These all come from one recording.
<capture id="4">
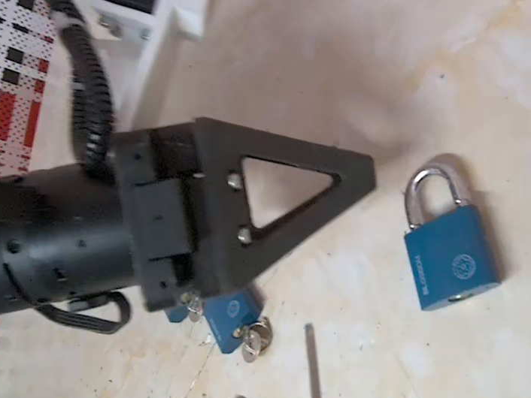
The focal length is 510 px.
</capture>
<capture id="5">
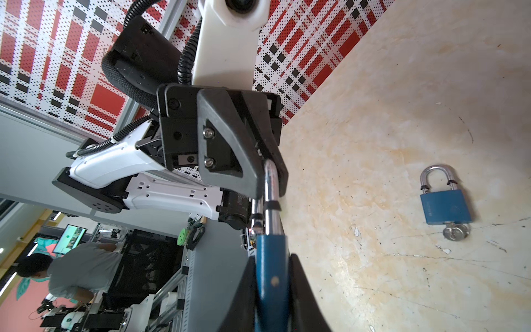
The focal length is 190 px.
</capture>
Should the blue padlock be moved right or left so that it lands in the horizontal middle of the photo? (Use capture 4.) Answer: left
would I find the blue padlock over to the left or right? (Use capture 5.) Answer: right
